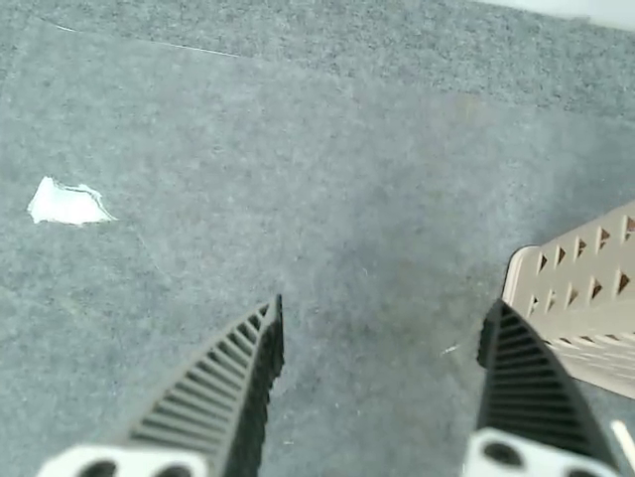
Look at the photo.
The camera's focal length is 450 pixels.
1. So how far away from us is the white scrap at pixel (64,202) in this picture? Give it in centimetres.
That's 26.7 centimetres.
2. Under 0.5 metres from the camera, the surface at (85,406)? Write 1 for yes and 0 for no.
1
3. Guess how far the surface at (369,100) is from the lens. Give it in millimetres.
Close to 318 millimetres.
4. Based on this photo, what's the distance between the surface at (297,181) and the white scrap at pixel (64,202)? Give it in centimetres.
Estimated: 14.0 centimetres.
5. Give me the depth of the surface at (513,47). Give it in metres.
Approximately 0.351 metres.
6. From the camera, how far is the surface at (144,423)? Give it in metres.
Estimated at 0.083 metres.
